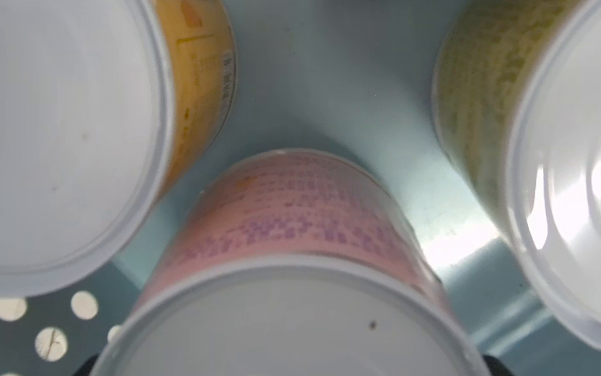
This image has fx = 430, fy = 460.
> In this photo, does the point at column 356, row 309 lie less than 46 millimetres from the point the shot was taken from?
Nope.
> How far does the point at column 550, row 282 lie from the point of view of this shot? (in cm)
8.1 centimetres.
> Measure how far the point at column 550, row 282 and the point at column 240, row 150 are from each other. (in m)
0.091 metres.
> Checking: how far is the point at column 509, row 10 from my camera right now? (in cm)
8.8 centimetres.
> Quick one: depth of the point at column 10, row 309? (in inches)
4.7 inches.
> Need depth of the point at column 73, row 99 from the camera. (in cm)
7.7 centimetres.
